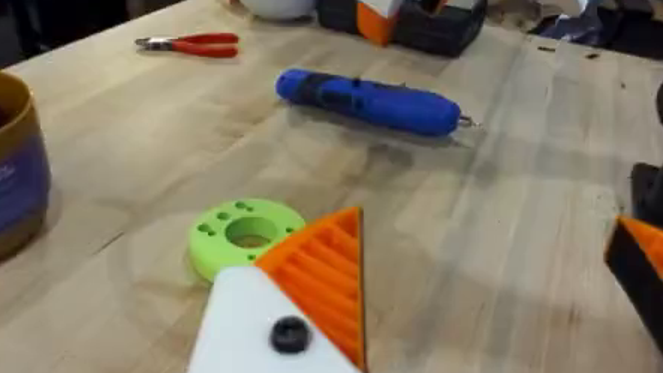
Input: whats closer to the camera the spot at x=437, y=143 or the spot at x=77, y=268
Output: spot at x=77, y=268
Input: Pick the farther one: the spot at x=418, y=268 or the spot at x=485, y=155.
Output: spot at x=485, y=155
Input: distance camera the spot at x=555, y=36
(Unit: centimeters) No need to be exact. Leave out the unit.
Output: 98
